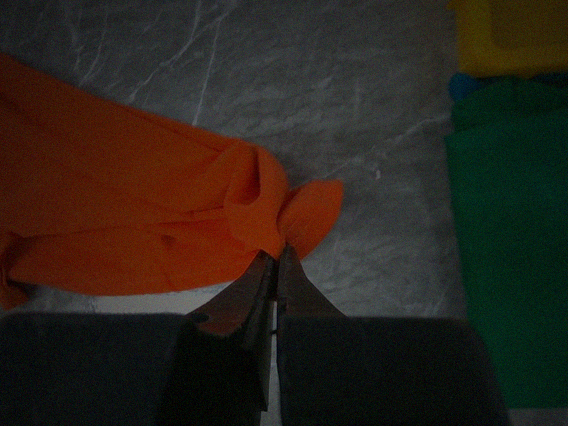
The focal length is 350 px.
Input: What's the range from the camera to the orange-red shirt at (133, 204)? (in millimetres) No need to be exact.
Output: 271
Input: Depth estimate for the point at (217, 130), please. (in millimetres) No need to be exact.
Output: 284
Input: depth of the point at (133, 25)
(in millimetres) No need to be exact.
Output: 288
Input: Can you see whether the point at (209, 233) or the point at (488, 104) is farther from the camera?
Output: point at (209, 233)
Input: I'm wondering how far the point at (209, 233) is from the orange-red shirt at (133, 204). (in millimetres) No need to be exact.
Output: 65
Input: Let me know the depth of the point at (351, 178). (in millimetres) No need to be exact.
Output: 275
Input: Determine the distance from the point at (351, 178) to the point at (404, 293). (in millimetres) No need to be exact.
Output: 99
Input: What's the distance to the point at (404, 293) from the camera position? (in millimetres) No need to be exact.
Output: 273
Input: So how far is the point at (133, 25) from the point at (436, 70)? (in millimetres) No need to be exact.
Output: 249
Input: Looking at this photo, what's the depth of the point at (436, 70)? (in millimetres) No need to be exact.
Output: 266
